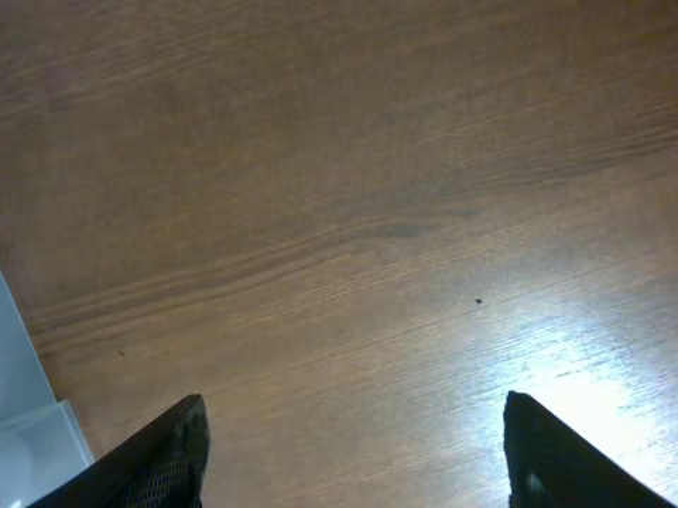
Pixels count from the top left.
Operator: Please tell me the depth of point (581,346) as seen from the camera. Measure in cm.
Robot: 37.1cm
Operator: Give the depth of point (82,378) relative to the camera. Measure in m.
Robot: 0.354m
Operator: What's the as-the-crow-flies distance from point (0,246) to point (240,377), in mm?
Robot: 204mm
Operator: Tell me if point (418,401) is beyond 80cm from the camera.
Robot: No
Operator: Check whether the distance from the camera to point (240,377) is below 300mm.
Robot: No
